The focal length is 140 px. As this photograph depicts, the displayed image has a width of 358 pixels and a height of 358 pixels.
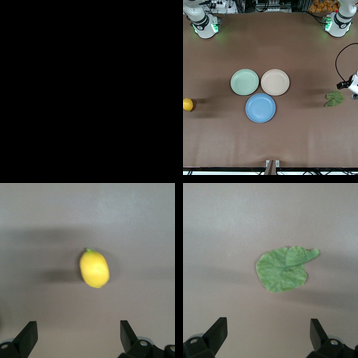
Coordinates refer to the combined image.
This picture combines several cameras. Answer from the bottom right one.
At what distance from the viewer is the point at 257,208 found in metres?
0.31

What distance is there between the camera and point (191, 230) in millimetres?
343

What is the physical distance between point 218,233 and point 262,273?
14.0 cm

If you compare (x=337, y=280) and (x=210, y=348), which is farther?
(x=337, y=280)

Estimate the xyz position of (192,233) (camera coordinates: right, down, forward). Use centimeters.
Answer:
(-18.5, -8.7, 34.4)

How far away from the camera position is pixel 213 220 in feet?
1.09

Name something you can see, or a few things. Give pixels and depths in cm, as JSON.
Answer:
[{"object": "lettuce", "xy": [283, 269], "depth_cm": 33.3}]

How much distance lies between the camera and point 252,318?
1.230 feet

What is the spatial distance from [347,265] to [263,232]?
206 mm

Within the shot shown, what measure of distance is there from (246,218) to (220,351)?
14.77 inches

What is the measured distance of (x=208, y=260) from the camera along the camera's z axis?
35.4cm

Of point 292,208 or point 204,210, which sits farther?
point 204,210

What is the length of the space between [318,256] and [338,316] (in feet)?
0.53

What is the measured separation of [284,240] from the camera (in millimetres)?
321

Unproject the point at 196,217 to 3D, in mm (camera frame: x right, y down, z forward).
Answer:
(-170, -123, 334)

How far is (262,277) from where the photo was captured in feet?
1.13

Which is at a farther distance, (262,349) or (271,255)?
(262,349)

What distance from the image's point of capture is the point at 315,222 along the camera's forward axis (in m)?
0.30
